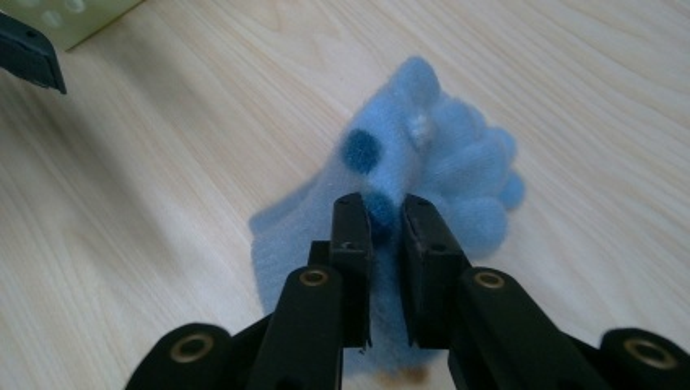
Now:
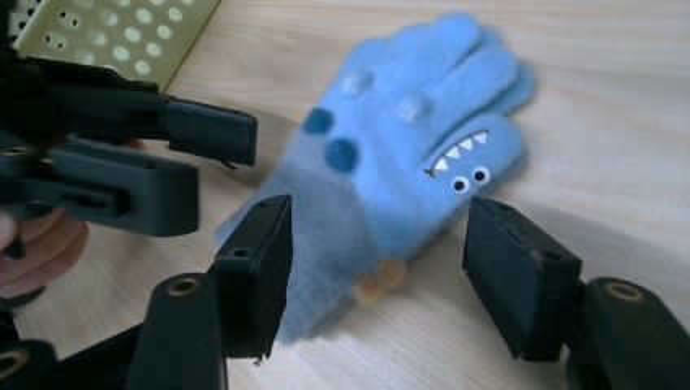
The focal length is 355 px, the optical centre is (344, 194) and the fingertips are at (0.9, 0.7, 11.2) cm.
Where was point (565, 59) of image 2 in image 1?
[544, 189]
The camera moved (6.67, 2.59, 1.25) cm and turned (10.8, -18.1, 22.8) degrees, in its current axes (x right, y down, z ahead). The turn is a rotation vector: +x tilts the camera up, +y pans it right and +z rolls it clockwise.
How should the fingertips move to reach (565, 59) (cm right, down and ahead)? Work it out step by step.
In image 1: (544, 189)
Lens distortion: small
With the camera's turn undone = (544, 189) rotated by (-10.8, 18.1, -22.8) degrees = (715, 138)
Shift in x = 715 - 565 = 150 px
Pixels from centre = 715 - 344 = 371 px
Depth = (focal length * move right - pixels from centre * move ahead) / shift = (355 * 6.67 - 371 * 1.25) / 150 = (2367.85 - 463.75) / 150 = 1904.1 / 150 = 12.7 cm
Right of the camera = (x - centre x) * depth / focal length = (565 - 344) * 12.7 / 355 = 7.9 cm
Down from the camera = (y - centre y) * depth / focal length = (59 - 194) * 12.7 / 355 = -4.8 cm
From the fingertips = (right, down, depth) - fingertips = (7.9, -4.8, 12.7) - (0.9, 0.7, 11.2) = (7.0, -5.5, 1.5) cm
Would the fingertips close on that exact spot? no
